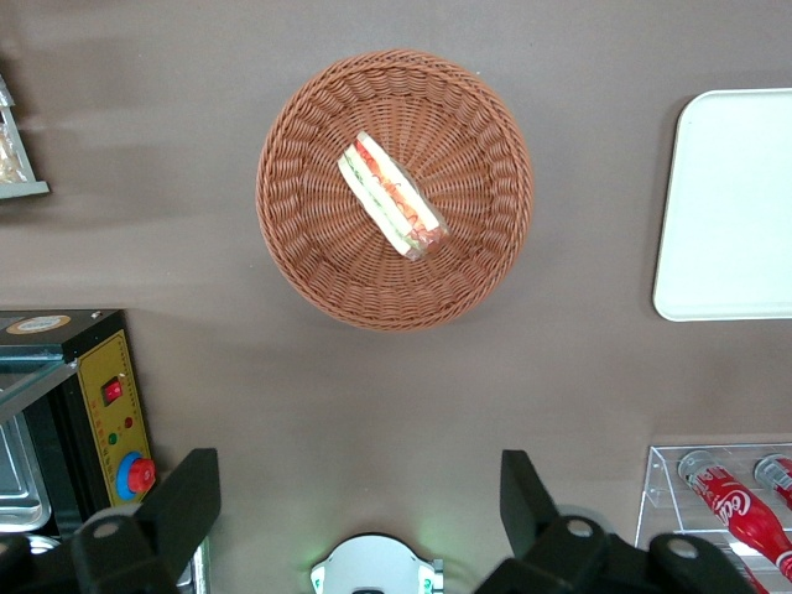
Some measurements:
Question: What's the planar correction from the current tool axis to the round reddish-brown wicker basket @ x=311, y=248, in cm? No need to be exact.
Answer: 9 cm left, 5 cm up

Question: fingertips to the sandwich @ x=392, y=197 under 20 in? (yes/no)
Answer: yes

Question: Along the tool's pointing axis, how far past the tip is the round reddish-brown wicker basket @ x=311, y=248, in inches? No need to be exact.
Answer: approximately 16 in

